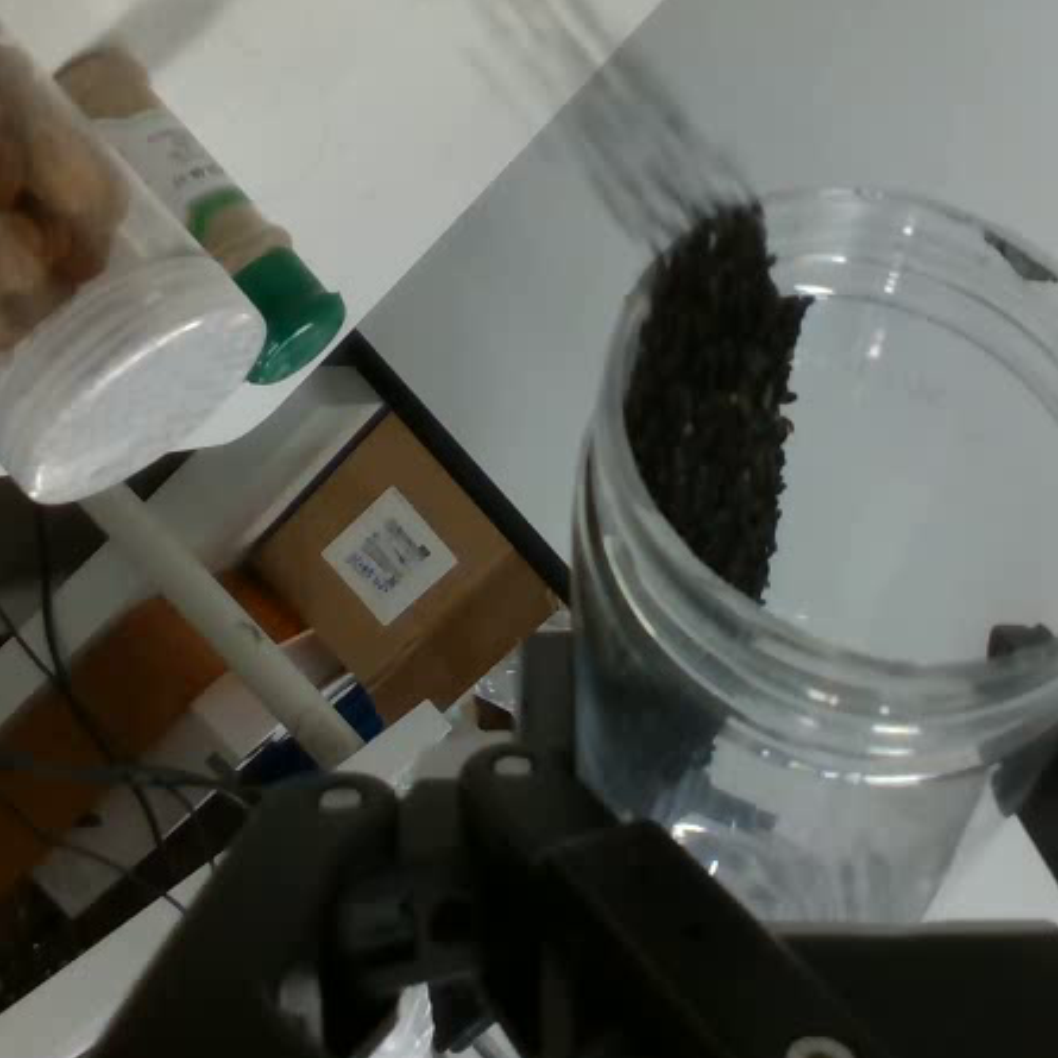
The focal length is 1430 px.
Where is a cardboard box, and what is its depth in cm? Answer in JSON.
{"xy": [400, 571], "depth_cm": 134.3}
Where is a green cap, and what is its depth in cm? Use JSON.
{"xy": [284, 310], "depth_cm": 40.8}
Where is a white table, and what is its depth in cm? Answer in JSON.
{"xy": [400, 70], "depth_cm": 57.2}
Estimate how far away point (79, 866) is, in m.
1.338
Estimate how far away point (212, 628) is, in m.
1.170
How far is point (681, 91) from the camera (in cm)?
96.8
